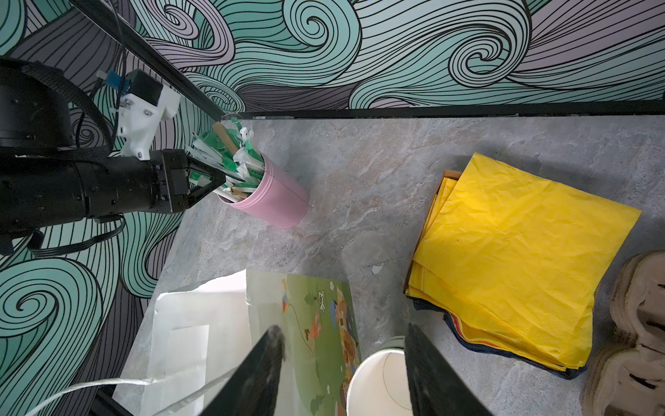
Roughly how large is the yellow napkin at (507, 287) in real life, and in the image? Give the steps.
Actual span ≈ 24.4 cm
Edge pixels: (485, 352), (546, 179)
Apparent span = √((546 - 485)² + (352 - 179)²) = 183 px
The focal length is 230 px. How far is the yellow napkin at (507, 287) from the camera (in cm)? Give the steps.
Distance = focal length · actual span / apparent span = 230 · 24.4 / 183 = 30.7 cm
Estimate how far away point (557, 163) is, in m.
0.394
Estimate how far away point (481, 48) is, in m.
0.385
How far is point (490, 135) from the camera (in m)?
0.446
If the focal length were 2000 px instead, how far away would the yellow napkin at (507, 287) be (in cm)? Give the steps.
Distance = focal length · actual span / apparent span = 2000 · 24.4 / 183 = 266.7 cm
